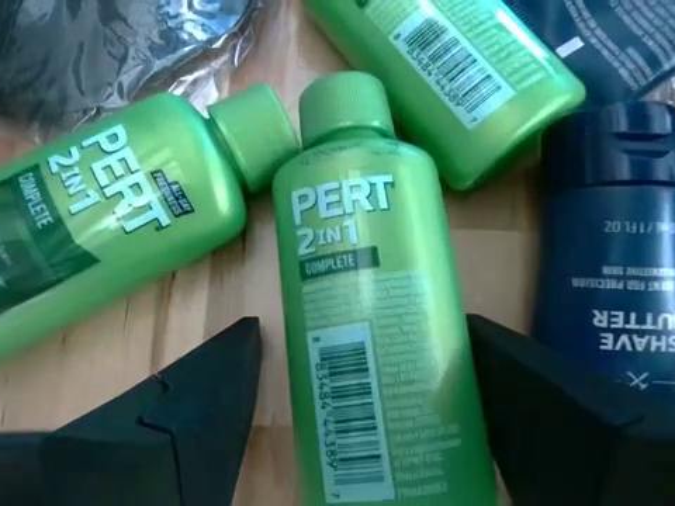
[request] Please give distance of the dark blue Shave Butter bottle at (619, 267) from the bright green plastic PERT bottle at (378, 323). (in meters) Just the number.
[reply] 0.05
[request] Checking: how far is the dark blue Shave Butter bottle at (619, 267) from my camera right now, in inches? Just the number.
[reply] 4
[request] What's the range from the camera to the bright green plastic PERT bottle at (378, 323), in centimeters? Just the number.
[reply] 9
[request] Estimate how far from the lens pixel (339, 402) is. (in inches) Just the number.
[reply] 3
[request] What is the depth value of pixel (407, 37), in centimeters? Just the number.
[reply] 11
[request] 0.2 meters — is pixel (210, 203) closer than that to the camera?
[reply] yes
